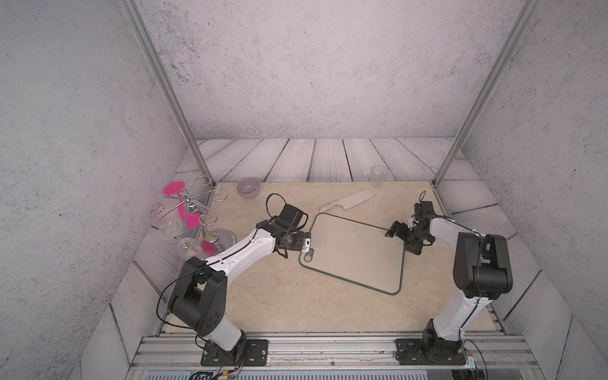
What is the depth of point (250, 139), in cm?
108.7
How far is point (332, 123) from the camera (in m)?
1.029
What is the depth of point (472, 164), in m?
1.009
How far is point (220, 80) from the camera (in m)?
0.889
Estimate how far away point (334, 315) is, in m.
0.827
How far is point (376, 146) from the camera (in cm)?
111.2
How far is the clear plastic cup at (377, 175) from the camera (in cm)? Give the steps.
Actual size: about 11.4 cm
Opposite edges: (373, 186), (381, 164)
Size in pixels = sqrt((381 - 373)^2 + (186 - 164)^2) = 23 px
Focal length: about 240 px
Depth = focal length * actual size / size in pixels = 240 * 11.4 / 23 = 119.0 cm
